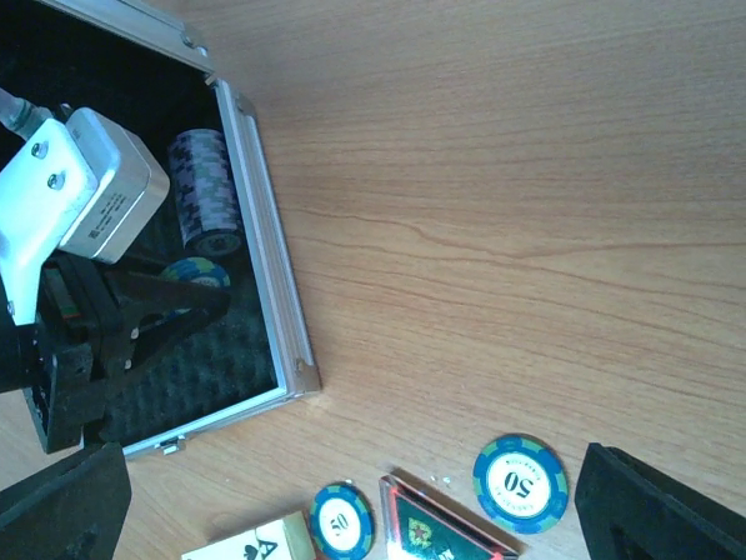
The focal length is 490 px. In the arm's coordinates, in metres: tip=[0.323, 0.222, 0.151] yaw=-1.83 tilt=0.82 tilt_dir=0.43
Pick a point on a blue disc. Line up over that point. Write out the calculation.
Blue disc: at (519, 475)
Spot straight below the gripper: (539, 421)
Offset right in the image ≈ -0.009 m
Offset up in the image ≈ -0.023 m
Image right, in the arm's axes = (cos(yaw), sin(yaw)) = (cos(-1.83), sin(-1.83)) = (-0.256, -0.967)
Image up, in the arm's axes = (-sin(yaw), cos(yaw)) = (0.967, -0.256)
Move = offset right × image right + offset up × image up = -0.009 × (-0.256, -0.967) + (-0.023) × (0.967, -0.256) = (-0.020, 0.015) m
Target = tip + move = (0.323, 0.222) + (-0.020, 0.015) = (0.303, 0.237) m
Length of the move = √((-0.020)² + 0.015²) = 0.025 m
Lined up to begin with (within 0.02 m)? 0.025 ≥ 0.02, so no
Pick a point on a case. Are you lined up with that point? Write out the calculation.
Case: at (119, 56)
Spot straight below the gripper: (539, 421)
Offset right in the image ≈ -0.212 m
Offset up in the image ≈ 0.208 m
Image right, in the arm's axes = (cos(yaw), sin(yaw)) = (cos(-1.83), sin(-1.83)) = (-0.256, -0.967)
Image up, in the arm's axes = (-sin(yaw), cos(yaw)) = (0.967, -0.256)
Move = offset right × image right + offset up × image up = -0.212 × (-0.256, -0.967) + 0.208 × (0.967, -0.256) = (0.255, 0.152) m
Target = tip + move = (0.323, 0.222) + (0.255, 0.152) = (0.578, 0.374) m
Length of the move = √(0.255² + 0.152²) = 0.297 m
Lined up (within 0.02 m)? 0.297 ≥ 0.02, so no
